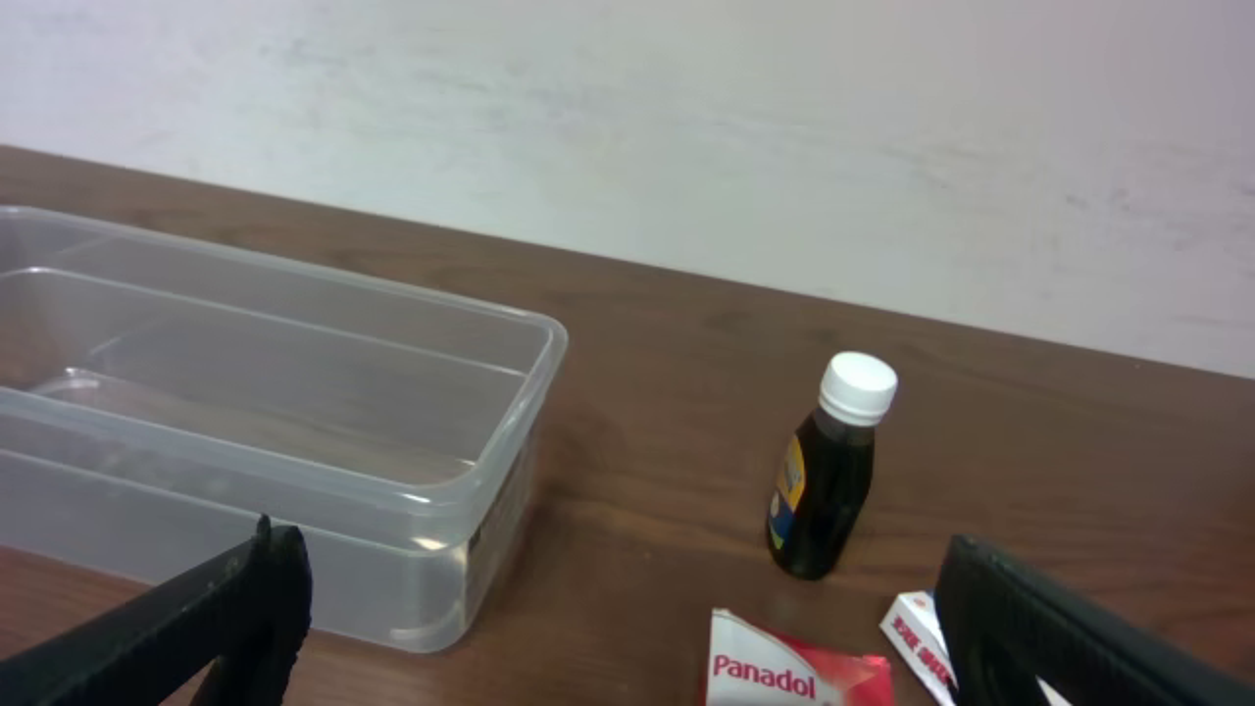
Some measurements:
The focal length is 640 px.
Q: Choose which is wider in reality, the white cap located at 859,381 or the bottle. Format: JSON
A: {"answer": "bottle"}
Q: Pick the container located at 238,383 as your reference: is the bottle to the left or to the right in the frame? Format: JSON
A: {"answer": "right"}
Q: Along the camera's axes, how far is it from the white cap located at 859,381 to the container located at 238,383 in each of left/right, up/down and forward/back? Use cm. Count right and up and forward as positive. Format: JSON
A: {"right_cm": -31.4, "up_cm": -0.5, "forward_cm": 8.1}
